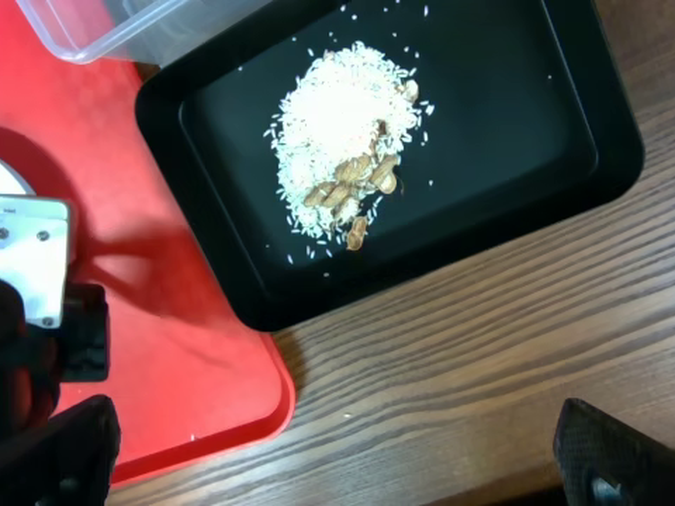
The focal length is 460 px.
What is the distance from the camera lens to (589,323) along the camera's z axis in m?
0.313

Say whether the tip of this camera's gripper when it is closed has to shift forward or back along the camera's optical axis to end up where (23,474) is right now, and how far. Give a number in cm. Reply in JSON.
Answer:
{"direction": "back", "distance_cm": 2.8}

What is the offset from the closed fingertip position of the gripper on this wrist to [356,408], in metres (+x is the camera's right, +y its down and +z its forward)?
(0.016, 0.089, 0.267)

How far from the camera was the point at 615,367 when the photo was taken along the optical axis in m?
0.317

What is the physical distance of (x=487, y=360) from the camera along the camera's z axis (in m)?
0.333

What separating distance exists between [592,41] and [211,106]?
24.0 cm

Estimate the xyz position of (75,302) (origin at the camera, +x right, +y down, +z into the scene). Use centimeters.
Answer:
(-16.1, 3.1, 27.7)

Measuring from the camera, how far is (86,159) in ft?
1.146

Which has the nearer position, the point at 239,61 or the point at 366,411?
the point at 239,61

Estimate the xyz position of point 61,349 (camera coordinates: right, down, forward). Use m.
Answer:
(-0.168, 0.059, 0.275)

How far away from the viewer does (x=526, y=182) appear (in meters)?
0.296

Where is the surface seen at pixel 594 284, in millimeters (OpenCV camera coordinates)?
(173, 21, 306)

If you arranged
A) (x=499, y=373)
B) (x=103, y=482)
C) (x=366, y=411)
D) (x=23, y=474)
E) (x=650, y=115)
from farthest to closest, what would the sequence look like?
(x=366, y=411), (x=499, y=373), (x=650, y=115), (x=103, y=482), (x=23, y=474)

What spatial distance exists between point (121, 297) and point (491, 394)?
30.3cm

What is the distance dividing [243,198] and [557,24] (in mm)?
230

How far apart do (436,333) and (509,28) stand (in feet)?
0.679

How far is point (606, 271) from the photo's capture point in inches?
11.92

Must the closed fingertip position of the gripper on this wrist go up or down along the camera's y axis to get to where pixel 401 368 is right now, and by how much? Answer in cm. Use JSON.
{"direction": "down", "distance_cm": 5.3}

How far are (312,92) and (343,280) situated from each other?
133mm

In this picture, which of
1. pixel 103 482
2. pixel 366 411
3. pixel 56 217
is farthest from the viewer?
pixel 366 411

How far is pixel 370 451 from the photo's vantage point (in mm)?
369

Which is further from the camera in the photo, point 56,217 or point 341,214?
point 341,214

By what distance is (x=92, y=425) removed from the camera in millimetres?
85

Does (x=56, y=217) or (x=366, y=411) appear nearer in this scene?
(x=56, y=217)

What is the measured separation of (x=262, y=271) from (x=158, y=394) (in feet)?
0.505

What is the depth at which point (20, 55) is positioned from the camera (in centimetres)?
33.8

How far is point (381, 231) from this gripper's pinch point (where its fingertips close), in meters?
0.234
